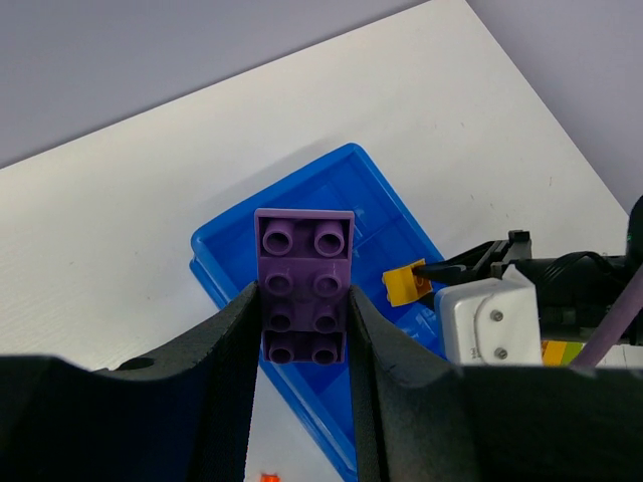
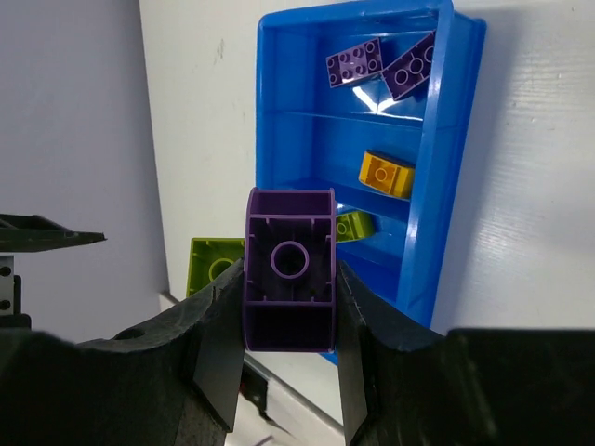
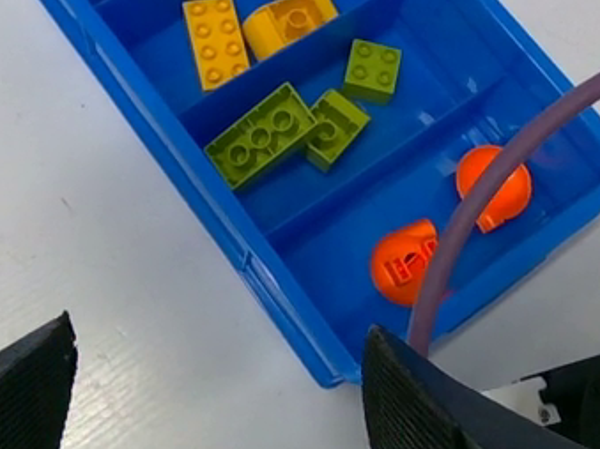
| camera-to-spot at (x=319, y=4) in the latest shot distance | 45.1 cm |
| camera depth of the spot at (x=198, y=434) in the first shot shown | 7.1 cm |
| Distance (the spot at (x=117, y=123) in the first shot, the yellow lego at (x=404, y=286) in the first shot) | 33.3 cm |
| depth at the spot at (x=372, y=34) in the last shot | 46.2 cm |
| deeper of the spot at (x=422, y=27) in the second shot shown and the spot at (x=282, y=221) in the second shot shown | the spot at (x=422, y=27) in the second shot shown |
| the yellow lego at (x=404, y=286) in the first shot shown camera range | 35.4 cm |
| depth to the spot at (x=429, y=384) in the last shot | 10.8 cm |
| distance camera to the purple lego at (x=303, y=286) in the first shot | 13.9 cm |
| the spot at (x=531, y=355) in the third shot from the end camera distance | 19.3 cm |
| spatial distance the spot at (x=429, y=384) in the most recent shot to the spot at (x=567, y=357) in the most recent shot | 35.8 cm |
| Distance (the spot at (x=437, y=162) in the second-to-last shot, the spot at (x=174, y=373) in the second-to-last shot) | 28.0 cm |
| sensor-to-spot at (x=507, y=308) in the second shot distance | 34.0 cm |
